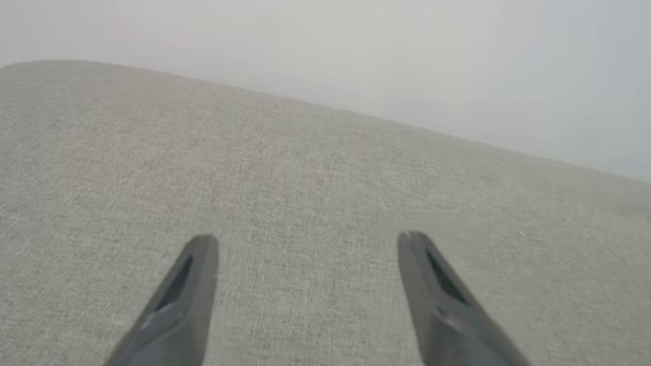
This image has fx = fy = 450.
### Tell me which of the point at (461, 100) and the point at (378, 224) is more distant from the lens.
The point at (461, 100) sits farther back.

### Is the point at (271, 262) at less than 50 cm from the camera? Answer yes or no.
Yes

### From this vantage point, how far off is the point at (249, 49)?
That's 58.1 cm.

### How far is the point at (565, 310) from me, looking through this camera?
25.1 cm, roughly.

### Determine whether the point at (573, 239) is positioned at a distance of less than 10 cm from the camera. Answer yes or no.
No

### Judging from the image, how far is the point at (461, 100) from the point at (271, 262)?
approx 45.8 cm

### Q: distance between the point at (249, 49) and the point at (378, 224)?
approx 38.3 cm

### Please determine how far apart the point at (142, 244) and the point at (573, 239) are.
The distance is about 27.1 cm.

